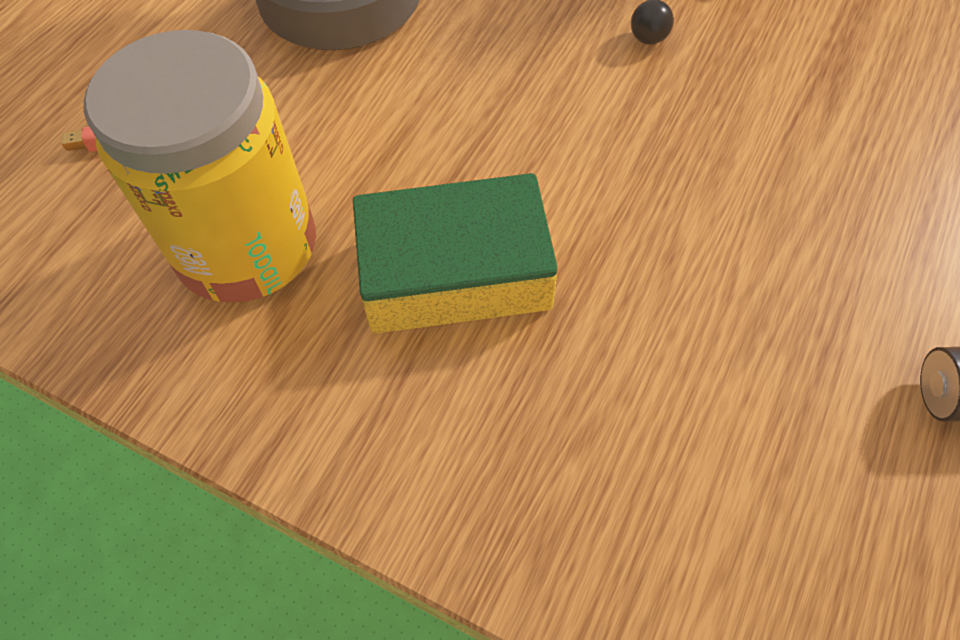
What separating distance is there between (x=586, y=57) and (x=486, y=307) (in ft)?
0.635

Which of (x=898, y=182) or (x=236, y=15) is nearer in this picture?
(x=898, y=182)

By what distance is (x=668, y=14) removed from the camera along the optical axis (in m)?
0.464

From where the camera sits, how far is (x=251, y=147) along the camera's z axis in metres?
0.323

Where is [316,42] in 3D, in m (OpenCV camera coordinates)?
(-0.099, -0.168, 0.477)

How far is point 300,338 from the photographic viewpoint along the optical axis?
38.6 centimetres

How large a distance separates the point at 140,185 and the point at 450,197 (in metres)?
0.138

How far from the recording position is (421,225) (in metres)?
0.373

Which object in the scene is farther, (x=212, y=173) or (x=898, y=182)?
(x=898, y=182)

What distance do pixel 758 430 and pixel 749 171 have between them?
15.3cm

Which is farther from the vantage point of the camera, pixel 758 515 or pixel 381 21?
pixel 381 21

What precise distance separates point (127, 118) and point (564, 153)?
229 mm

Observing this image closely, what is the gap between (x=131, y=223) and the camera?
423 millimetres

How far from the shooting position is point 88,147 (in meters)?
0.444

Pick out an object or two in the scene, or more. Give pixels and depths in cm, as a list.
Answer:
- jar (203, 162): 31.1 cm

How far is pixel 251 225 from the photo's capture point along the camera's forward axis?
0.348 meters

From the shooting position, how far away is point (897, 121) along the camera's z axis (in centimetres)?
44.8

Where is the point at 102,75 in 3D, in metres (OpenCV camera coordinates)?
(-0.153, -0.099, 0.320)
